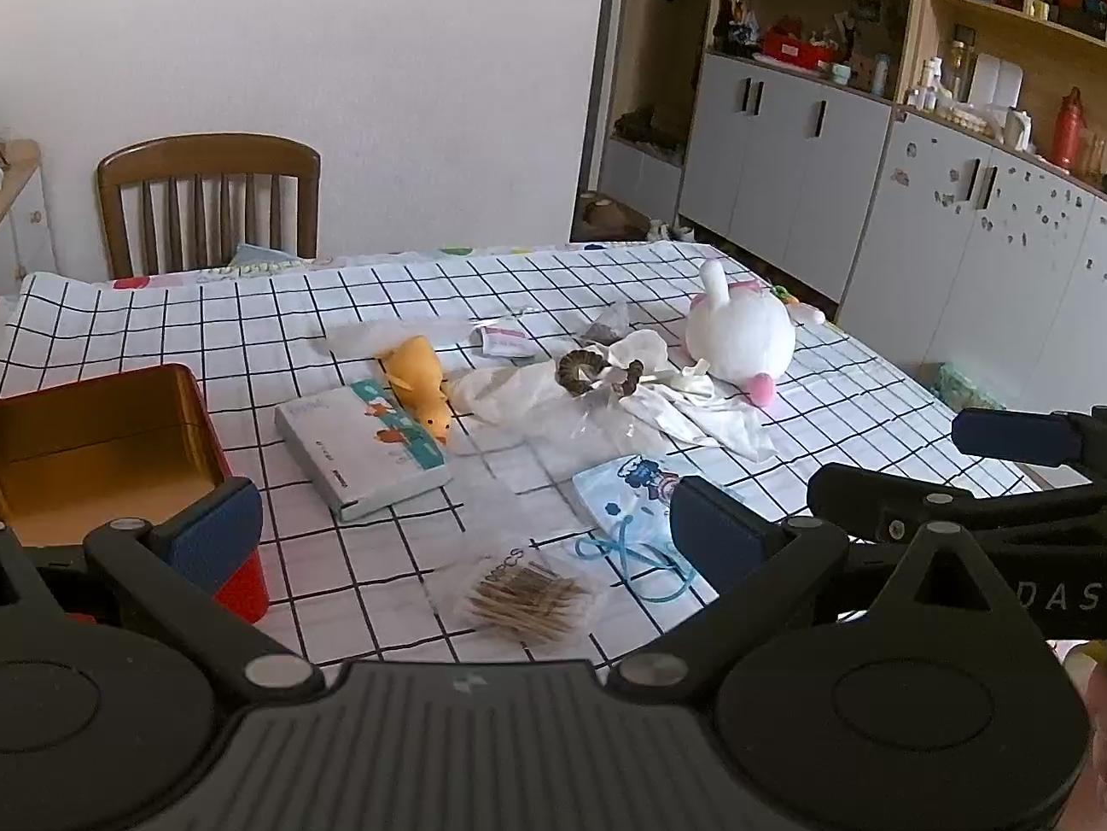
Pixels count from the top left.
The orange soft toy located at [414, 367] has a depth from the camera of 504 millimeters.
Width-wise, the white box located at [362, 448] comes in at 86 millimeters.
Checking the red box located at [783, 48] against the white box located at [362, 448], the farther from the camera turns out to be the red box.
